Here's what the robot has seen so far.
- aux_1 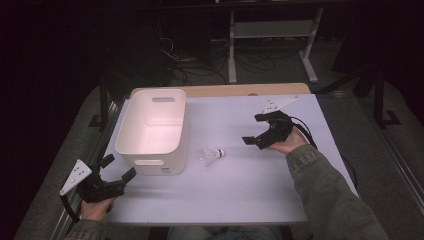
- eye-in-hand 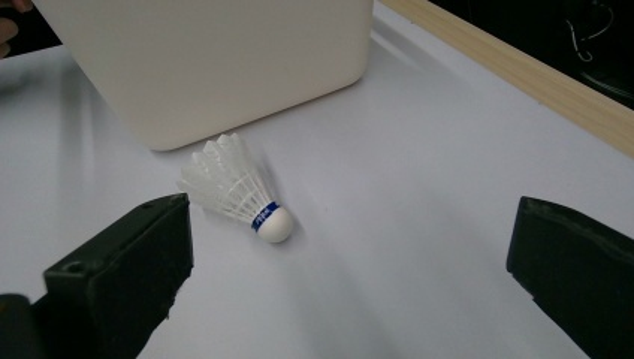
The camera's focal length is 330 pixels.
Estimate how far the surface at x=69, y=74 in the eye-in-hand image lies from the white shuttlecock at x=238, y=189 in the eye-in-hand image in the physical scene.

341 millimetres

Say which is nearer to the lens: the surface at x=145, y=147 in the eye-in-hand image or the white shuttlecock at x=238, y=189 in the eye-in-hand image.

the white shuttlecock at x=238, y=189 in the eye-in-hand image

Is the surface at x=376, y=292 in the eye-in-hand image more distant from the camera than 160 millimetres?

yes

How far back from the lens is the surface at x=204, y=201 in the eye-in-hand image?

234 millimetres

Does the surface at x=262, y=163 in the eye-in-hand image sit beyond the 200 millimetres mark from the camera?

yes

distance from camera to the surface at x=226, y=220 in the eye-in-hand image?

253 millimetres

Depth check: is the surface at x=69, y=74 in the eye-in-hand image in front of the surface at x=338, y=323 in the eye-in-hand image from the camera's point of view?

no

